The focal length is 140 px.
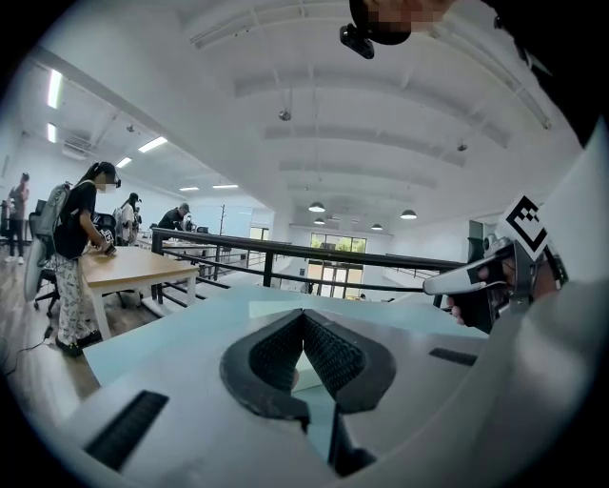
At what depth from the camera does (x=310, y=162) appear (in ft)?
14.349

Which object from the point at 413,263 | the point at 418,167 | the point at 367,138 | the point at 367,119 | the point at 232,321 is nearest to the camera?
the point at 232,321

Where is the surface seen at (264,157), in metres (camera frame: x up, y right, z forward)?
(2.382, -1.151, 3.673)

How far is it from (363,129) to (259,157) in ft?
8.890

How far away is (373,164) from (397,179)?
1090 mm

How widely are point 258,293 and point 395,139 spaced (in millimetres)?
4225

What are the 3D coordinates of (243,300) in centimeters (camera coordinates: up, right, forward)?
(-26.9, -27.9, 59.6)

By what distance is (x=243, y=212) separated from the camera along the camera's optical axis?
505.4cm

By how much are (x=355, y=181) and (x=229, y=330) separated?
5665mm

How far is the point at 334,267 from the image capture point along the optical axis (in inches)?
326.23

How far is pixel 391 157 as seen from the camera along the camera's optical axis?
338.9 centimetres

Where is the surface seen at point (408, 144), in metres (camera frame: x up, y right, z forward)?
(2.419, 2.590, 2.709)

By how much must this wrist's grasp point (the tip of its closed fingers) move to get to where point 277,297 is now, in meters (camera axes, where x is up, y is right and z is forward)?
(-0.237, -0.148, 0.594)

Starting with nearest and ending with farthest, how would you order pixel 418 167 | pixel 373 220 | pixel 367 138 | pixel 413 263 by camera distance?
pixel 413 263 < pixel 367 138 < pixel 418 167 < pixel 373 220

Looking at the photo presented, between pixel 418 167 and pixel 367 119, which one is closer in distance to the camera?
pixel 367 119

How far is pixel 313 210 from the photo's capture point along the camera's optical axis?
175.44 inches

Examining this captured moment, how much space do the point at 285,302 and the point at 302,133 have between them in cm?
381.0

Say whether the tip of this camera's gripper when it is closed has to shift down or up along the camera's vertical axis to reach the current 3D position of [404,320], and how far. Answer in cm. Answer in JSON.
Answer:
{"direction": "down", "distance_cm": 30.1}

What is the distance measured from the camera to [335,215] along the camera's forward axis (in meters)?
6.494

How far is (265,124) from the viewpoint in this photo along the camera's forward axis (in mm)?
2799

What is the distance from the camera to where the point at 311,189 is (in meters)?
5.918

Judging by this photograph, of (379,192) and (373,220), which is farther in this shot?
(373,220)

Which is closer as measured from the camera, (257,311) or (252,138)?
(257,311)

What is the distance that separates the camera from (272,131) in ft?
10.073

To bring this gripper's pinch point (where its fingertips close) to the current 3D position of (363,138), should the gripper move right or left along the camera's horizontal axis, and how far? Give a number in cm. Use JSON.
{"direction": "right", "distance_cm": 140.8}

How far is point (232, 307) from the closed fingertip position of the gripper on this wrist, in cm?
53.9

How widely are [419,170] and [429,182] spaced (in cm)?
95.7
